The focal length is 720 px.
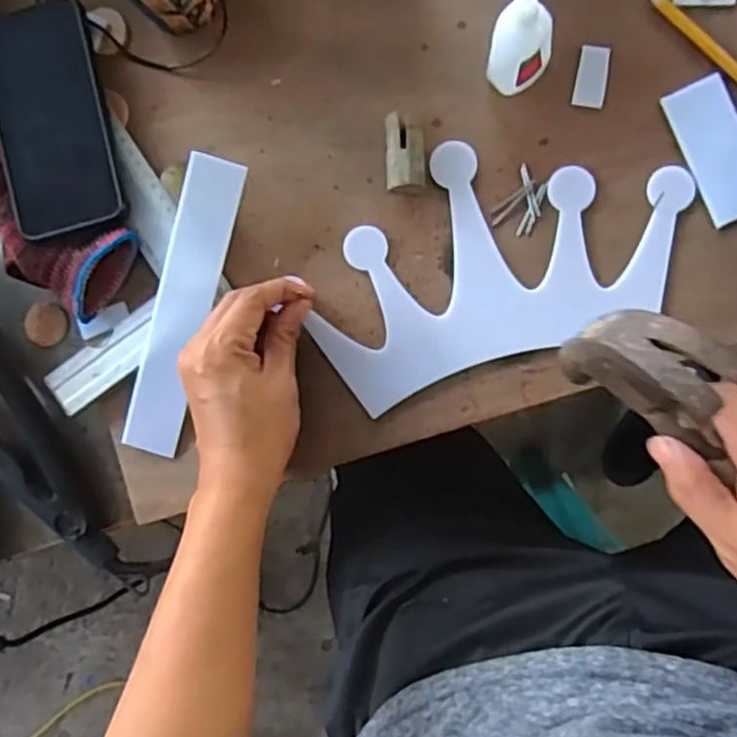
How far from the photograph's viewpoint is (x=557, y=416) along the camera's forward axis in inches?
45.12

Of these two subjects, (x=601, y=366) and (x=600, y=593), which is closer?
(x=601, y=366)

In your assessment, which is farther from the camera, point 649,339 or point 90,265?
point 90,265

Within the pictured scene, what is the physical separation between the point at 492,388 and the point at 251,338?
0.166 metres

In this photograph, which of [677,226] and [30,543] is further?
[30,543]

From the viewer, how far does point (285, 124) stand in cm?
51.7

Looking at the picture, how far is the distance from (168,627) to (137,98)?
0.368 meters

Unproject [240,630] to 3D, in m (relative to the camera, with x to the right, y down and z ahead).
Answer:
(-0.074, 0.153, 0.411)

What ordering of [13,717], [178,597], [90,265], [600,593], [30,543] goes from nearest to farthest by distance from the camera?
[178,597] → [600,593] → [90,265] → [30,543] → [13,717]

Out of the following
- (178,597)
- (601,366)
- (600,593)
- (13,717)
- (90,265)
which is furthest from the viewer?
(13,717)

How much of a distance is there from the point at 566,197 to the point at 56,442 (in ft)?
1.337

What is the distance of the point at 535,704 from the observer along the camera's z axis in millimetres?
410

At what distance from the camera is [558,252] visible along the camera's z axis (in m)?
0.483

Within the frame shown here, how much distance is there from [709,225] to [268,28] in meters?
0.329

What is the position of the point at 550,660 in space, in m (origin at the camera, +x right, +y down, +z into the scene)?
(0.110, 0.178, 0.427)

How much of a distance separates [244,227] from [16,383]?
20.4 cm

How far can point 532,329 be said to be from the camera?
1.584ft

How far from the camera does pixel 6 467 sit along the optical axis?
20.63 inches

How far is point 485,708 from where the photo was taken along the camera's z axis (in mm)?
420

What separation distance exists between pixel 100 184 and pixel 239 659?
1.091ft

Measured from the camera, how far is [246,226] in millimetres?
517

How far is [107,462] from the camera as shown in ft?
1.838

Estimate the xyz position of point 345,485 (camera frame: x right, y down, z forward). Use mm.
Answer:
(-19, 100, 605)
